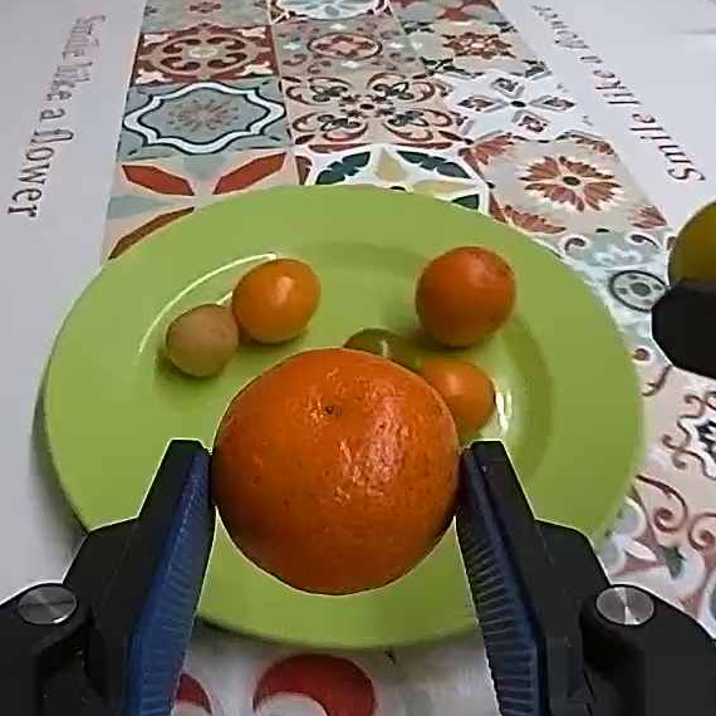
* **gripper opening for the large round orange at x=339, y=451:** 3.7 centimeters
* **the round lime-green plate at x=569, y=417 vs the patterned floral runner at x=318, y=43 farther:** the patterned floral runner
